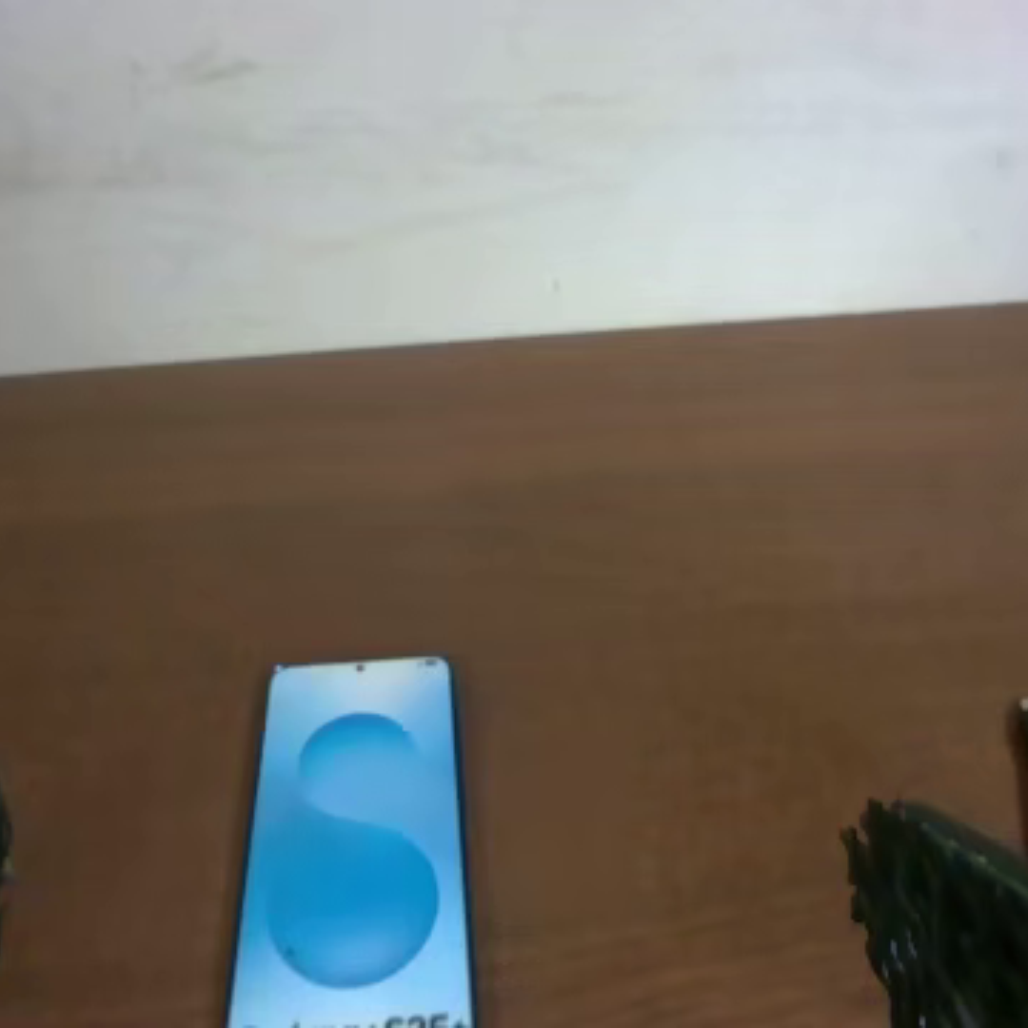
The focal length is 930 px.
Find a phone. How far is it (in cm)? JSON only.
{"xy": [355, 946], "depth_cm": 28.7}
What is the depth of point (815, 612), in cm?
40.1
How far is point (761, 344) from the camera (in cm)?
57.7
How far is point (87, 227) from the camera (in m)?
0.535
